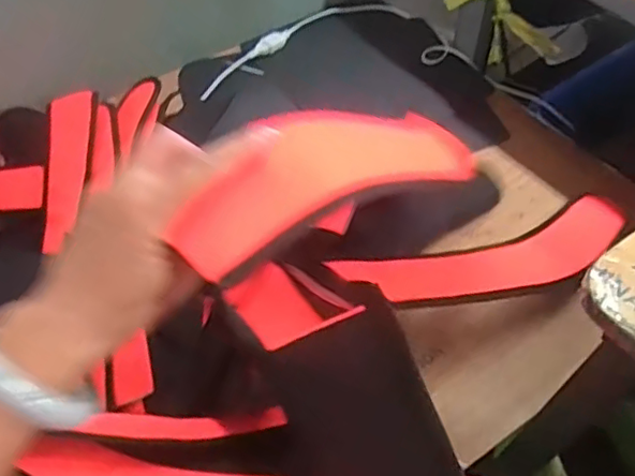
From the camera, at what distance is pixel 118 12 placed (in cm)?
83.6

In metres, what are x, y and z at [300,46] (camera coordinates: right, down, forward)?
(-0.025, -0.288, 0.960)

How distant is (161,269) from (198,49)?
69.4 centimetres

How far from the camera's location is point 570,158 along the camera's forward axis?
31.79 inches

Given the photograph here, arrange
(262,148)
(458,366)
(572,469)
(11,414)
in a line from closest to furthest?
(11,414) → (262,148) → (458,366) → (572,469)

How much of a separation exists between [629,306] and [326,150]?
0.222 metres

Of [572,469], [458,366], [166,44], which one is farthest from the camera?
[572,469]

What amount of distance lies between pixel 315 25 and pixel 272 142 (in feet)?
2.254

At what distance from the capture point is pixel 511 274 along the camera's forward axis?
2.032ft

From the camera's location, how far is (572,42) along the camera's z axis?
1031 millimetres

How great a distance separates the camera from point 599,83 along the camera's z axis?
3.209 ft

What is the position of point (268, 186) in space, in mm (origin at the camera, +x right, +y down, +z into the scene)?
(-26, -27, 337)

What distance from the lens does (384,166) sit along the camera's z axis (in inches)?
15.68

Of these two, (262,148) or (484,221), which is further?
(484,221)

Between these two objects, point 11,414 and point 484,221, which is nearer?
point 11,414

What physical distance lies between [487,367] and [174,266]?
1.389ft

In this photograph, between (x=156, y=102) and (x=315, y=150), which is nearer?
(x=315, y=150)

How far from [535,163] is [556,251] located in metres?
0.197

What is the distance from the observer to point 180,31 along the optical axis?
90.7 cm

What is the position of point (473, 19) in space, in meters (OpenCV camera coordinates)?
(0.219, -0.307, 0.897)

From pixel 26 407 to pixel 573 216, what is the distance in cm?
61.1

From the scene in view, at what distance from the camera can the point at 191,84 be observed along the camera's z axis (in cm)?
92.0

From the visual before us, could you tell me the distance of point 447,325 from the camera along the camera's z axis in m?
0.673
